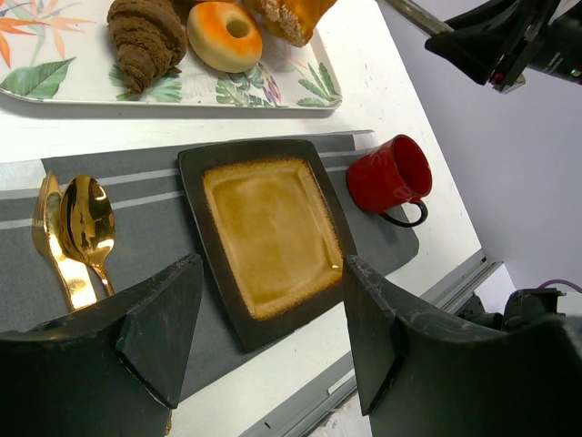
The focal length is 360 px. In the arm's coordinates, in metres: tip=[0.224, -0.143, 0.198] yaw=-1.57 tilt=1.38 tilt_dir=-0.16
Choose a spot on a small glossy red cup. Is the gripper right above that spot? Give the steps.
Small glossy red cup: at (393, 177)
Where the gripper would land: (131, 319)
Offset right in the image ~ 0.262 m
Offset up in the image ~ 0.196 m
Image right, in the arm's axes = (cos(yaw), sin(yaw)) = (cos(-1.57), sin(-1.57)) = (0.001, -1.000)
Image up, in the arm's axes = (-sin(yaw), cos(yaw)) = (1.000, 0.001)
Move = offset right * image right + offset up * image up = 0.262 * (0.001, -1.000) + 0.196 * (1.000, 0.001) = (0.196, -0.262) m
Target = tip + move = (0.224, -0.143) + (0.196, -0.262) = (0.420, -0.405) m
Distance to move = sqrt(0.196**2 + (-0.262)**2) = 0.327 m
Lined up (within 0.02 m)? 0.327 >= 0.02, so no
